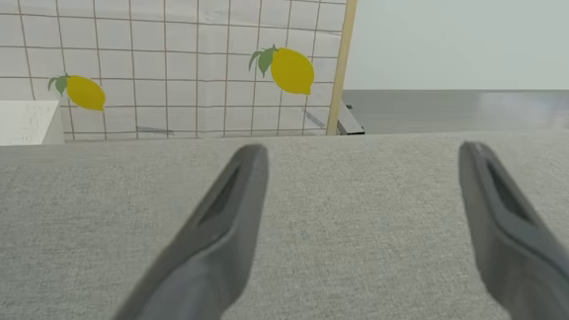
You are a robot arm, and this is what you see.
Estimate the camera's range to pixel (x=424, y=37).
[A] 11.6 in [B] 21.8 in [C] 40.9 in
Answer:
C
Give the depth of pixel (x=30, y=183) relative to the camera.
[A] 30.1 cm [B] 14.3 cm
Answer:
A
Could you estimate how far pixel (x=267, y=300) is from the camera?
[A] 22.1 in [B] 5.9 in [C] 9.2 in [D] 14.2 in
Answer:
C
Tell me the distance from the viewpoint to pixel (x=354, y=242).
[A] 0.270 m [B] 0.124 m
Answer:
A
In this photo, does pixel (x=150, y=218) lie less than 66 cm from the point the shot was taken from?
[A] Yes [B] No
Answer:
A
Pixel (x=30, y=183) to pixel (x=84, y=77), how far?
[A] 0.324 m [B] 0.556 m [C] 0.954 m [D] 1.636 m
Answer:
B
